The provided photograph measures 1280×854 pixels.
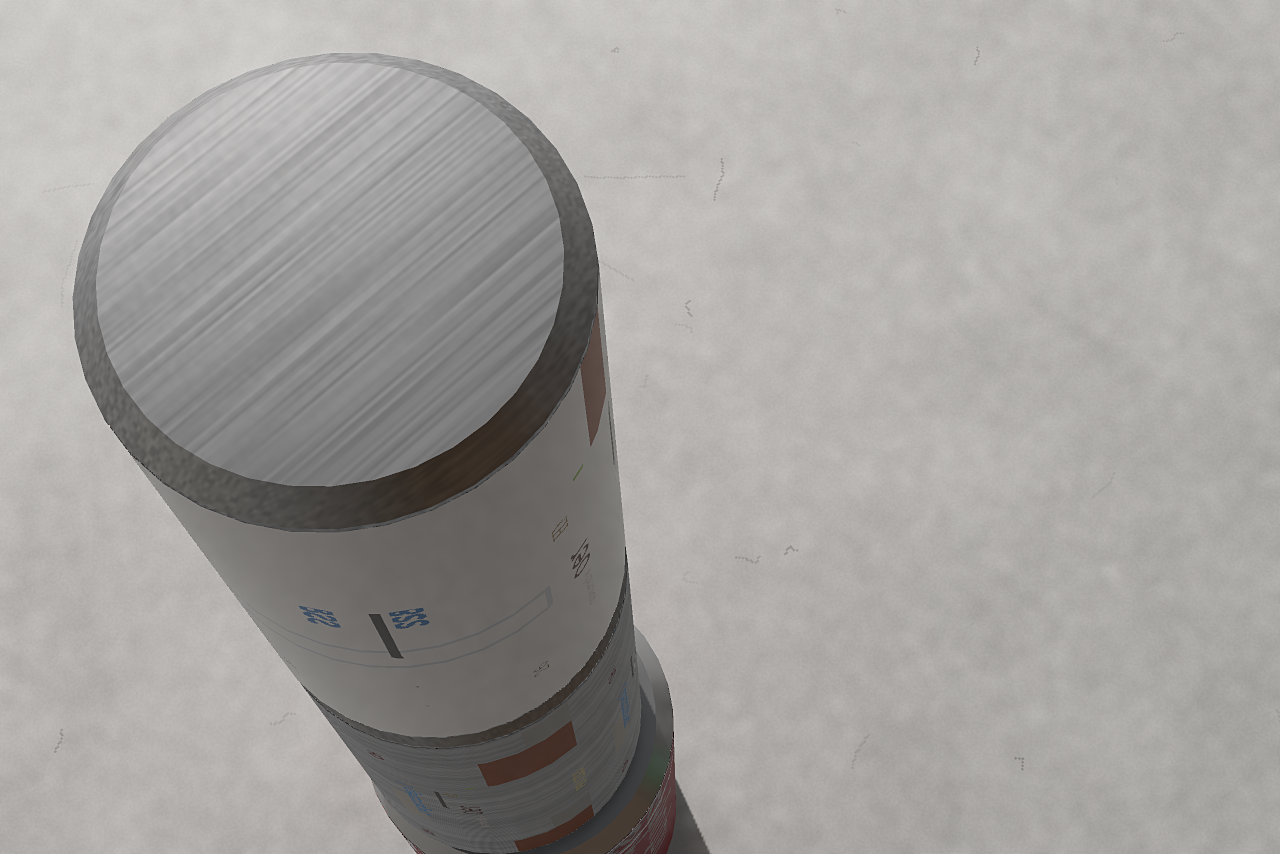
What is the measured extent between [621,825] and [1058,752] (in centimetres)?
16.8

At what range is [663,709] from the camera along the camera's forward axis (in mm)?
477

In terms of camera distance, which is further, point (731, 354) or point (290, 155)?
point (731, 354)

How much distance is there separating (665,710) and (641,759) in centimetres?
1.4

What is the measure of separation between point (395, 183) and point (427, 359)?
2.5 centimetres

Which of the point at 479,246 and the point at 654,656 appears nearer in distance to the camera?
the point at 479,246

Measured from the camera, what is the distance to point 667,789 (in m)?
0.496

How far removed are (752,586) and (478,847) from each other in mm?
170

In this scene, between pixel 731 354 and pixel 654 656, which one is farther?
pixel 731 354

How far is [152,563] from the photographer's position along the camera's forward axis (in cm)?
60.7

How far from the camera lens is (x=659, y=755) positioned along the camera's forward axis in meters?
0.473

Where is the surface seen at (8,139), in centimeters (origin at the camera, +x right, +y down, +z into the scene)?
(-20.8, -9.5, 66.2)

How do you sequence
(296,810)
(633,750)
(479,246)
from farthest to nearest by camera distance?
(296,810)
(633,750)
(479,246)

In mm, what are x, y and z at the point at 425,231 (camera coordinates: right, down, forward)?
(-27, -24, 250)

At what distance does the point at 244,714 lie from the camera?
590 mm

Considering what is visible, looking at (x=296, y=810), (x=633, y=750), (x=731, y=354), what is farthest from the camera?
(x=731, y=354)

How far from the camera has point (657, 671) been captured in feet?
1.580

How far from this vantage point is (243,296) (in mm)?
247

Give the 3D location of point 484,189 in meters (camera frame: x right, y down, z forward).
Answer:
(-0.019, -0.030, 0.252)

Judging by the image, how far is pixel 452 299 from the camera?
24.6 cm

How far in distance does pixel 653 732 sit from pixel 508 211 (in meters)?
0.245

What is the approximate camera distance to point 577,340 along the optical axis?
0.810 feet

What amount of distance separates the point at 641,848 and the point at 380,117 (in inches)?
11.37
